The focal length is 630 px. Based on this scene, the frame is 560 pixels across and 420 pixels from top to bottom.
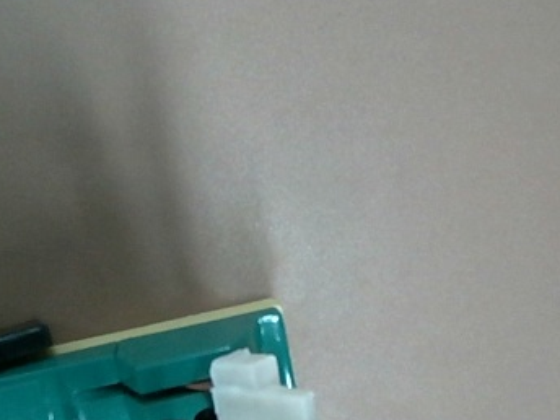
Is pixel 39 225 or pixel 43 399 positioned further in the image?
pixel 39 225

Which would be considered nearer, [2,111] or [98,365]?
[98,365]

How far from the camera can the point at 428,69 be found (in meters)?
0.230

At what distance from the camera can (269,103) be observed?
8.69 inches

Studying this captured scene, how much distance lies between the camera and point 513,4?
0.235 meters

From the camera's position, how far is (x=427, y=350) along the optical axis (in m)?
0.231

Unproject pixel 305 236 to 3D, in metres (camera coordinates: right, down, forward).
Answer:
(0.009, 0.010, 0.223)

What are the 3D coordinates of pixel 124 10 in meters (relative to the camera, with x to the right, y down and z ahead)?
(-0.051, -0.066, 0.213)

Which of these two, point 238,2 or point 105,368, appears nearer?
point 105,368

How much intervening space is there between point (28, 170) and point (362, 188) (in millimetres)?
113

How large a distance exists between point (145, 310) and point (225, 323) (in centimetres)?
3.4

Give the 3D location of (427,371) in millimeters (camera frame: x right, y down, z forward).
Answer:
(55, 60, 231)

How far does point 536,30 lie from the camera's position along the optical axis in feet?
0.776

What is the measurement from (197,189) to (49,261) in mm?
54

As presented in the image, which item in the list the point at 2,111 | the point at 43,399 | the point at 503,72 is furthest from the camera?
the point at 503,72

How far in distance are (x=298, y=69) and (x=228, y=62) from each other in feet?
0.080

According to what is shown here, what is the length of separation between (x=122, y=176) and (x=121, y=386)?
70 mm

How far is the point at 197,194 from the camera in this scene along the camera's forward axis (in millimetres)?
217

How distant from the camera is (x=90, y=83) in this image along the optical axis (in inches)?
8.31

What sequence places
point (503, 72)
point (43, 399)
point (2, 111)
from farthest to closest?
point (503, 72), point (2, 111), point (43, 399)

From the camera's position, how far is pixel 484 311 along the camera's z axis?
0.768ft

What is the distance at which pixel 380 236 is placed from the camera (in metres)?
0.227

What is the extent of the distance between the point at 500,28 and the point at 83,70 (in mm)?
149
